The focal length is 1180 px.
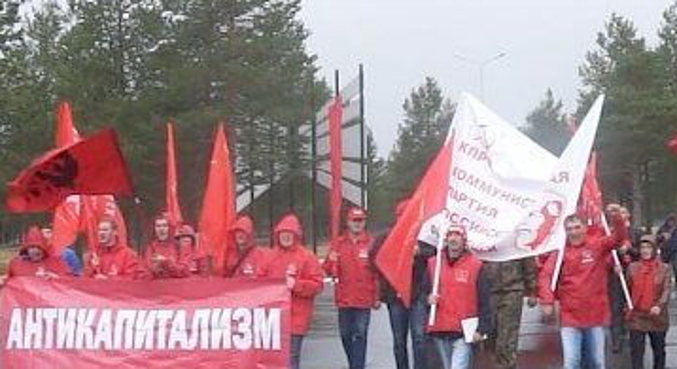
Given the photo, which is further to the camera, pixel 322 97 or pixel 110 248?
pixel 322 97

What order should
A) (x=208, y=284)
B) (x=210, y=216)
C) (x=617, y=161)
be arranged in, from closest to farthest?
(x=208, y=284), (x=210, y=216), (x=617, y=161)

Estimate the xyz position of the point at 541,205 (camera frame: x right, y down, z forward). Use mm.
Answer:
(1735, 180, 10202)

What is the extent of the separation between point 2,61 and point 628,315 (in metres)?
20.9

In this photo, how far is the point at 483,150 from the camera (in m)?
10.4

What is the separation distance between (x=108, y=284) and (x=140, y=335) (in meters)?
0.60

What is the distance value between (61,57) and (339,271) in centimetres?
3647

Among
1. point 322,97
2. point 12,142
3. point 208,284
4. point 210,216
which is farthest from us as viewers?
point 322,97

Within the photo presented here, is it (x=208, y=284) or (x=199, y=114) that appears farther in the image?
(x=199, y=114)

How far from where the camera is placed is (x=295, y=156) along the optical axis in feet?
160

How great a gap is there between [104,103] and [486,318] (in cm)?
3293

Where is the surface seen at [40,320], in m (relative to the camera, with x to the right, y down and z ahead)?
(-2.81, 1.29, 10.95)

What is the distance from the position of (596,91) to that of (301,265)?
224ft

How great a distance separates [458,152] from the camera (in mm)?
10395

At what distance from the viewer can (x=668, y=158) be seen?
2766 inches

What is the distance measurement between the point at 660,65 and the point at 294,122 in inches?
1166

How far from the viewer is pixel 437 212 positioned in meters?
11.0

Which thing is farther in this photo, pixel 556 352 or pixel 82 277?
pixel 556 352

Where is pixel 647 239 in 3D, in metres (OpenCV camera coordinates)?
(3.06, 0.55, 11.90)

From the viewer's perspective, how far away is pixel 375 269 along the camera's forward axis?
11468 mm

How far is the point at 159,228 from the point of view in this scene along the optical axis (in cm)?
1132

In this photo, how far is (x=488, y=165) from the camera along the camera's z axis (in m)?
10.3

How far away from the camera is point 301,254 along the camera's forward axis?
10738 mm
